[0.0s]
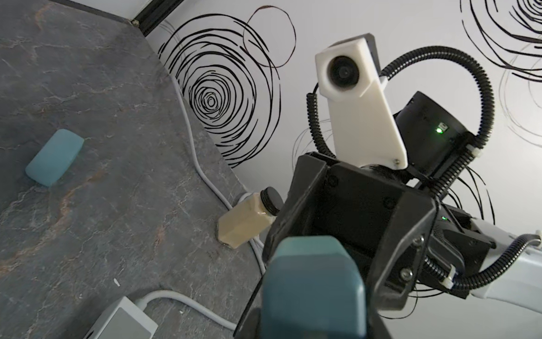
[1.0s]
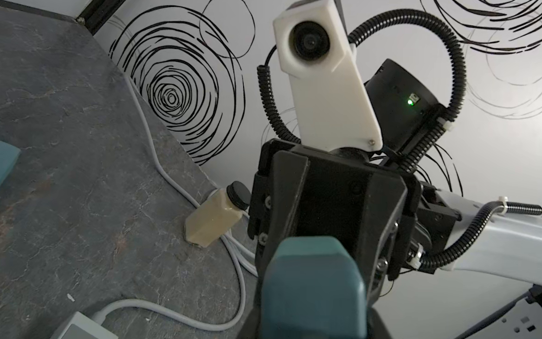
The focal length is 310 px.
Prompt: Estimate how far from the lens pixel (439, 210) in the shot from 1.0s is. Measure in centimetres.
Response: Looks like 26.9 cm.

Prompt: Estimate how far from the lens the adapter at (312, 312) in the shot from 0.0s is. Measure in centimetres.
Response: 7.5 cm or so.

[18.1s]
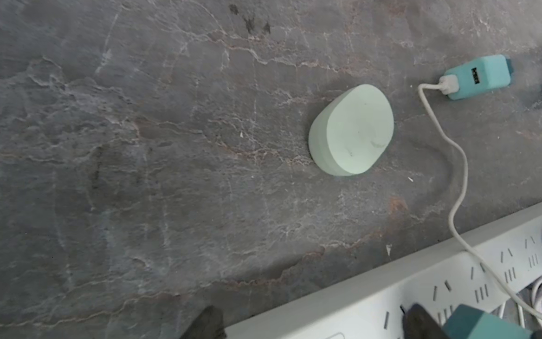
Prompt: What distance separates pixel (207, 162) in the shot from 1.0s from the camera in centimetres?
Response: Maybe 71.0 cm.

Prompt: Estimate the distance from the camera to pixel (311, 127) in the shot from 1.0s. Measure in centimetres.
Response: 18.0 cm or so.

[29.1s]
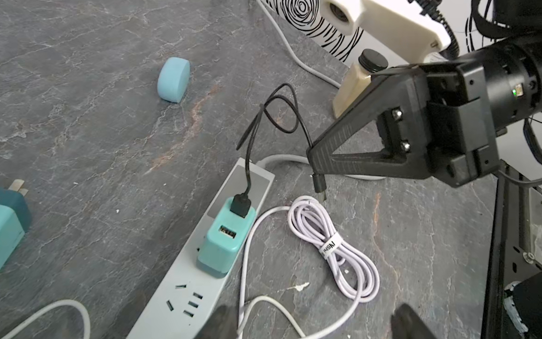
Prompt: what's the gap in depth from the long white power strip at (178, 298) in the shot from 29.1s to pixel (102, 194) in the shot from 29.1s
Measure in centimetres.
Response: About 6.5 cm.

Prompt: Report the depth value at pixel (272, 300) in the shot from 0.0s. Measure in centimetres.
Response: 7.8 cm or so.

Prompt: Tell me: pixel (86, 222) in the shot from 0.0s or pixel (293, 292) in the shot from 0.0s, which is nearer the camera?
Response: Pixel (293, 292) in the shot from 0.0s sits closer.

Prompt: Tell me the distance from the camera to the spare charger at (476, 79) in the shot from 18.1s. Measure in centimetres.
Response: The spare charger at (476, 79) in the shot from 18.1s sits about 23.1 cm away.

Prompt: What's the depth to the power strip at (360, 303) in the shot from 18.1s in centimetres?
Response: Maybe 15.6 cm.

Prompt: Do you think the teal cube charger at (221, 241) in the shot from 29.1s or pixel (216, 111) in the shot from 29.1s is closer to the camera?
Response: The teal cube charger at (221, 241) in the shot from 29.1s is closer to the camera.

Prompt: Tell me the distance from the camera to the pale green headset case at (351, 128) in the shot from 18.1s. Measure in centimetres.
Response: Roughly 17.0 cm.

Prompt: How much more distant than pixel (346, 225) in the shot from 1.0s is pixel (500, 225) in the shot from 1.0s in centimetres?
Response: By about 10.4 cm.

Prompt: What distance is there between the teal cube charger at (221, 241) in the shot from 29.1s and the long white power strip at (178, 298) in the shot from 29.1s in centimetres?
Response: About 5.4 cm.

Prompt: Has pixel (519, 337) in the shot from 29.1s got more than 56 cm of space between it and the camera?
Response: no

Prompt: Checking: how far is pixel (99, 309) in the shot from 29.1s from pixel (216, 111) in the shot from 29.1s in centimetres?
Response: Around 23.6 cm, point to point.

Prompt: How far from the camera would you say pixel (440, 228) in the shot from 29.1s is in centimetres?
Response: It's 41.0 cm away.

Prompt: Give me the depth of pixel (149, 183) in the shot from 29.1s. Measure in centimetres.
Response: The camera is 33.4 cm from pixel (149, 183) in the shot from 29.1s.

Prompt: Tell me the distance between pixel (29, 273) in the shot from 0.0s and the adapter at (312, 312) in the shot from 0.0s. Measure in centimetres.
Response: They're about 30.8 cm apart.

